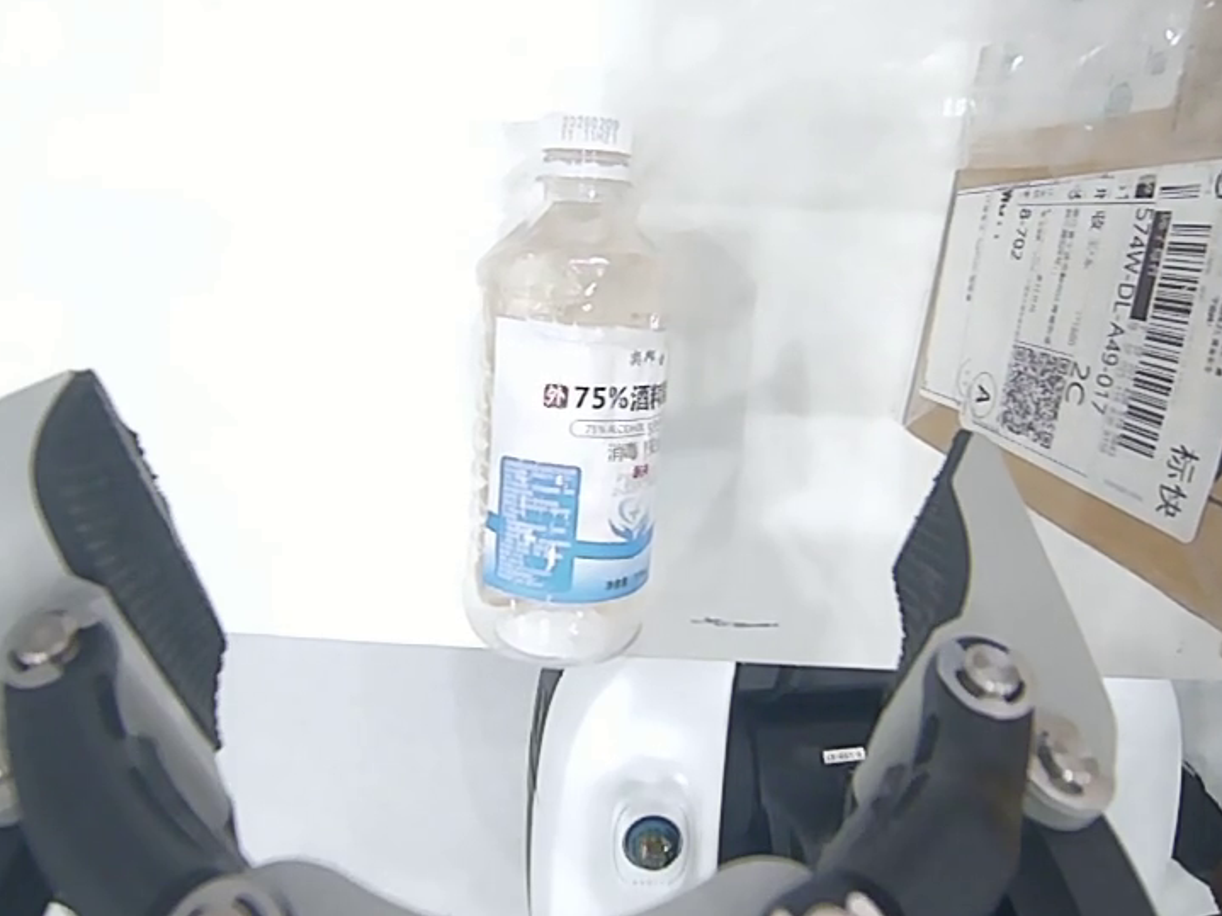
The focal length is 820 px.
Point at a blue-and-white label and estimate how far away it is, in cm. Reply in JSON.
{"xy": [575, 401], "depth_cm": 24.6}
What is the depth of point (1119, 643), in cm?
32.4
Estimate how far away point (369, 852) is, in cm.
105.7
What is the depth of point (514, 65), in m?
0.286
